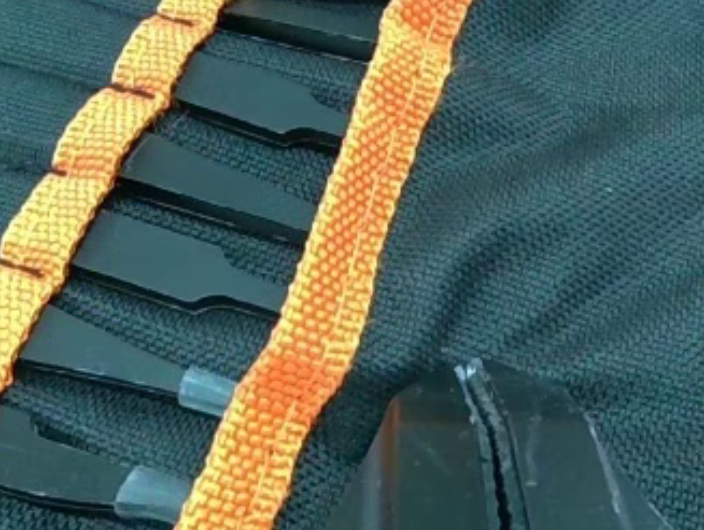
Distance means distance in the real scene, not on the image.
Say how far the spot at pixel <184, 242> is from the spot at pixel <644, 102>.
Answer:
6.6 cm.
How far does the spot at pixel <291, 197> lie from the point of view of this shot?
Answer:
11.2 cm.
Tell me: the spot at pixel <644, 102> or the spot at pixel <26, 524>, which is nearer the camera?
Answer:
The spot at pixel <26, 524>.
